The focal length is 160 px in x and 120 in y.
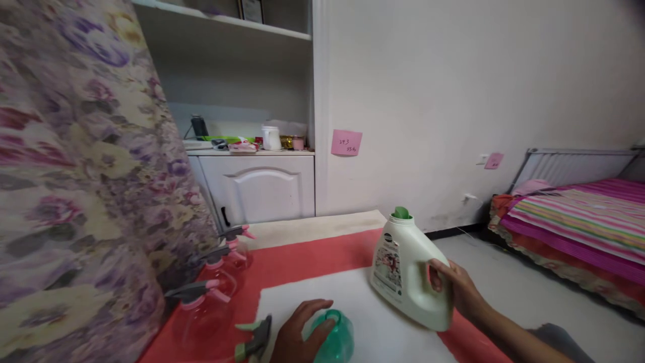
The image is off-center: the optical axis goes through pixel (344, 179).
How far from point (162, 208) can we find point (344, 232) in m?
0.610

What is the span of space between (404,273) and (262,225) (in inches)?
24.52

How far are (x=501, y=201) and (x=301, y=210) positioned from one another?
1.396 m

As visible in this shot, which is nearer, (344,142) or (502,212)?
(344,142)

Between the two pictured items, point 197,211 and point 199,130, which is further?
point 199,130

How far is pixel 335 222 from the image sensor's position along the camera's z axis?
779mm

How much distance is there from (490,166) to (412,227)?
1.188 metres

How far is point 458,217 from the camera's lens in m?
1.320

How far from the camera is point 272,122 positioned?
831 millimetres

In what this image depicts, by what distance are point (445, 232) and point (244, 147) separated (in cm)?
175.0

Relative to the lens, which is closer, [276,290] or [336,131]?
[276,290]

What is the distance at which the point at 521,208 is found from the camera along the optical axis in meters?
1.078

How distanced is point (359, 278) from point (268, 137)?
0.740 metres

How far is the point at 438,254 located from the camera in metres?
0.345

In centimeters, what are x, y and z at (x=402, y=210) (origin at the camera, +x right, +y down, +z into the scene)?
(14.1, 9.9, 39.9)

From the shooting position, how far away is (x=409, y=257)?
1.167 ft

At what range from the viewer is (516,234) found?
1152 millimetres

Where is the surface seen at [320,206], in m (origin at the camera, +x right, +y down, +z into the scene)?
(-0.121, 0.184, 0.850)

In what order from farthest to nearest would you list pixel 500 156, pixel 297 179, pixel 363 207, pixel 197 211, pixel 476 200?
pixel 476 200 → pixel 500 156 → pixel 363 207 → pixel 297 179 → pixel 197 211

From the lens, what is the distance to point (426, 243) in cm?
35.8

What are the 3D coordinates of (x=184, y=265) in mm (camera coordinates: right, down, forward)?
(-558, 397, 574)

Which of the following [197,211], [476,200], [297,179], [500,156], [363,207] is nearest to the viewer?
[197,211]

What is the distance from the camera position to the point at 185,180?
0.507m
